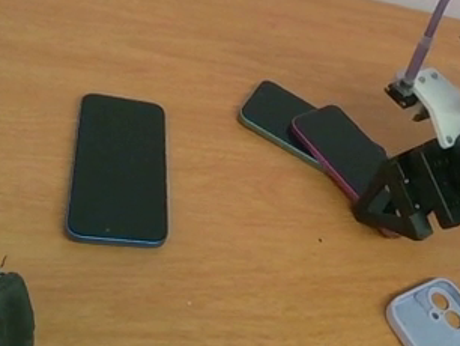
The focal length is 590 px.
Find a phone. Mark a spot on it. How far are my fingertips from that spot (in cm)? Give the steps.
Where the fingertips would meet: at (304, 306), depth ≈ 9.5 cm
Phone: at (119, 173), depth ≈ 44.8 cm
Ahead = object depth − fingertip depth = 44.8 − 9.5 = 35.3 cm
Right of the fingertips ≈ -13.9 cm
Down from the fingertips ≈ 2.4 cm
Straight-line distance = √(ahead² + right² + down²) = √(35.3² + (-13.9)² + 2.4²) = 38.0 cm
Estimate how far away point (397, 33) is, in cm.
79.9
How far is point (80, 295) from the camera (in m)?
0.377
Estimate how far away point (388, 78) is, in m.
0.706
